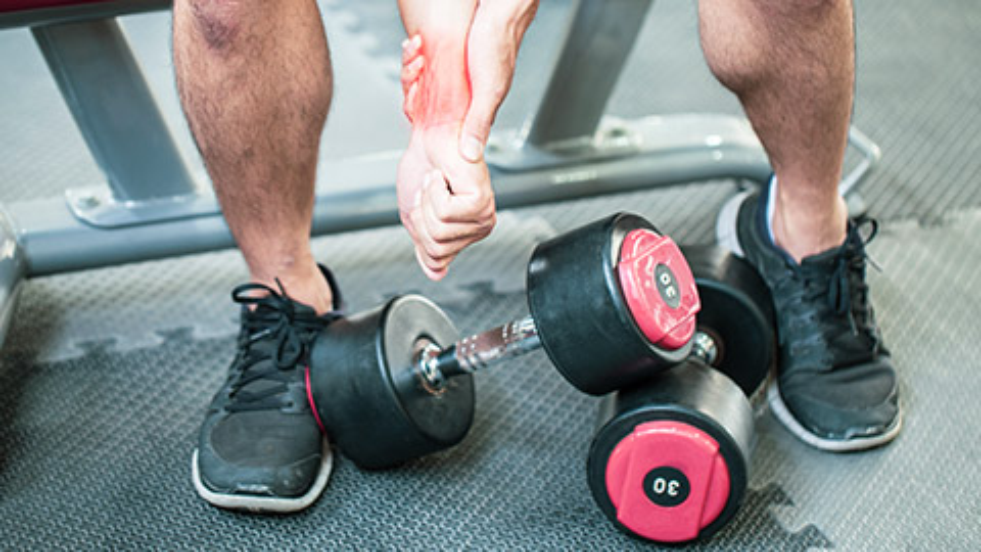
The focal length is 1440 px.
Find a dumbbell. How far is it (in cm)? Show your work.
Position in the image: (571, 315)
Edges: (313, 409), (689, 274)
Size in pixels = sqrt((689 - 313)^2 + (409 - 274)^2) = 400 px
Physical size: about 29.9 cm
Depth = focal length * physical size / size in pixels = 1440 * 29.9 / 400 = 107.6 cm
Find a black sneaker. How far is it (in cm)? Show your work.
Position in the image: (820, 334)
Edges: (765, 187), (867, 446)
Size in pixels = sqrt((867 - 765)^2 + (446 - 187)^2) = 278 px
Physical size: about 24.4 cm
Depth = focal length * physical size / size in pixels = 1440 * 24.4 / 278 = 126.4 cm
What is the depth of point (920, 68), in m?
1.866
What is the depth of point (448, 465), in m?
1.226
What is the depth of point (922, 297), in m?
1.428
